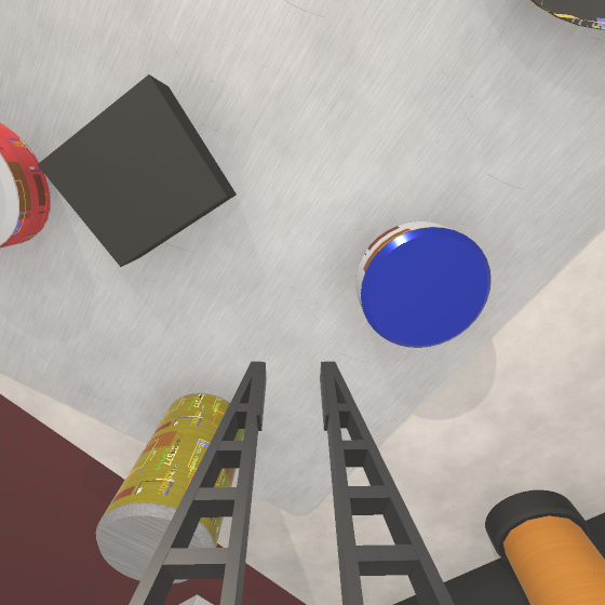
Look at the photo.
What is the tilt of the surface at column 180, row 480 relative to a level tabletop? 90 deg.
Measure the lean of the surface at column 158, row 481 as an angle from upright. 0 deg.
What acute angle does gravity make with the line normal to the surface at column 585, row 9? 24 deg.
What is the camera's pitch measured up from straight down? 22 deg.
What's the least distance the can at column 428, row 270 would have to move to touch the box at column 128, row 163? 9.9 cm.
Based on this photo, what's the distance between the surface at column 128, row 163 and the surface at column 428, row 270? 19.5 cm.
